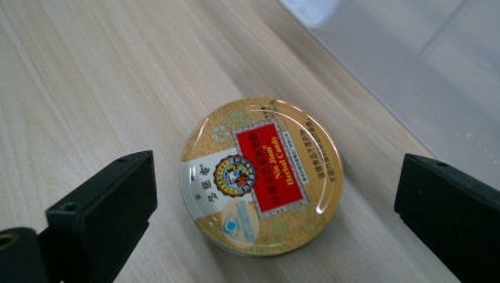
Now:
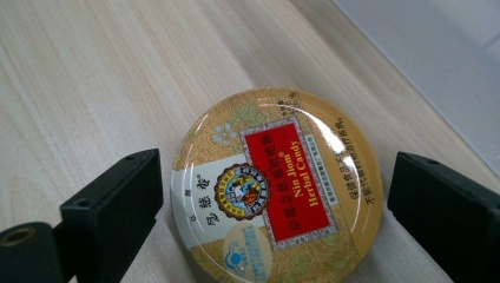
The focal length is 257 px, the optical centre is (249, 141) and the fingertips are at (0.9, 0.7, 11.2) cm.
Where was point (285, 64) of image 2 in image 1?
[269, 79]
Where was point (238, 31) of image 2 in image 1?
[230, 54]
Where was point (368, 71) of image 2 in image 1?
[336, 83]
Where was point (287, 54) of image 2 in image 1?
[269, 72]
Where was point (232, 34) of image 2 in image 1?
[225, 57]
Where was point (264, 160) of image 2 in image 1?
[251, 152]
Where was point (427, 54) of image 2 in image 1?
[383, 68]
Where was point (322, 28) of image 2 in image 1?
[298, 50]
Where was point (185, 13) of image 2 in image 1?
[186, 41]
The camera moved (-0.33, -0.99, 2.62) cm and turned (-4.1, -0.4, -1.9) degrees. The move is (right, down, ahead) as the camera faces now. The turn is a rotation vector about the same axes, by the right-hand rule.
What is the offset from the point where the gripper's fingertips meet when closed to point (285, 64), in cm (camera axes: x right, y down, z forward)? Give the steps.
In image 1: (269, 79)
Lens distortion: small, but the shift is too small to rely on once the turn is undone
Depth ≈ 12.5 cm
Right of the camera = (x - centre x) × depth / focal length = (285 - 249) × 12.5 / 257 = 1.8 cm
Down from the camera = (y - centre y) × depth / focal length = (64 - 141) × 12.5 / 257 = -3.7 cm
From the fingertips = (right, down, depth) - fingertips = (1.8, -3.7, 12.5) - (0.9, 0.7, 11.2) = (0.9, -4.4, 1.3) cm
Between the fingers? no
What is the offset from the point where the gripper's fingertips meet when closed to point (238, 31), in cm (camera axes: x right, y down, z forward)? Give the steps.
In image 1: (230, 54)
Lens distortion: small
With the camera's turn undone = (230, 54) rotated by (4.1, 0.4, 1.9) degrees = (235, 32)
Disparity in x = 235 - 238 = -3 px, too small to triangulate
Depth ≈ 13.1 cm
Right of the camera = (x - centre x) × depth / focal length = (238 - 249) × 13.1 / 257 = -0.6 cm
Down from the camera = (y - centre y) × depth / focal length = (31 - 141) × 13.1 / 257 = -5.6 cm
From the fingertips = (right, down, depth) - fingertips = (-0.6, -5.6, 13.1) - (0.9, 0.7, 11.2) = (-1.5, -6.3, 1.9) cm
Between the fingers? no
